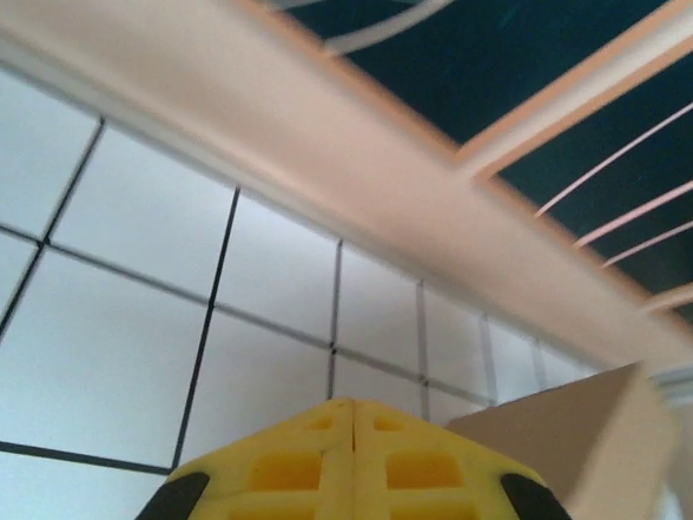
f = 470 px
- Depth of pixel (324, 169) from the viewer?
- About 38.5 cm.
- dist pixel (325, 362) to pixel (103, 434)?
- About 15.3 cm.
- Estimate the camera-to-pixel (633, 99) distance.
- About 32.2 cm.
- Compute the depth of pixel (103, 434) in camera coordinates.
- About 23.0 cm.
